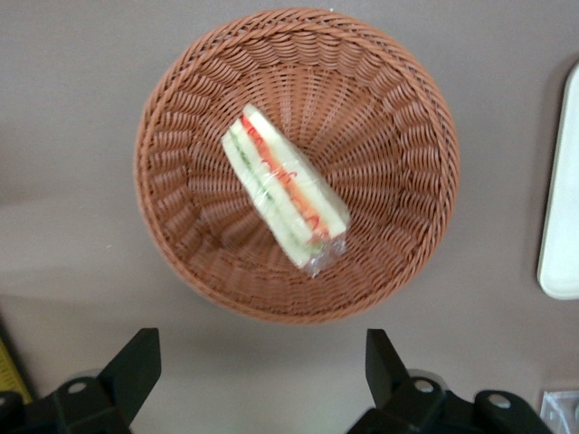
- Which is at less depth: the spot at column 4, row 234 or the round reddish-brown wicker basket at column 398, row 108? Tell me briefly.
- Going with the round reddish-brown wicker basket at column 398, row 108.
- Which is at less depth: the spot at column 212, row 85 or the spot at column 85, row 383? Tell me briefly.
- Going with the spot at column 85, row 383.
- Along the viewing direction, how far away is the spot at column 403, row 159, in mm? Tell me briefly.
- It's 345 millimeters away.
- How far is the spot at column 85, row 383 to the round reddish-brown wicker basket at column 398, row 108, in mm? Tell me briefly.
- approx 305 millimeters
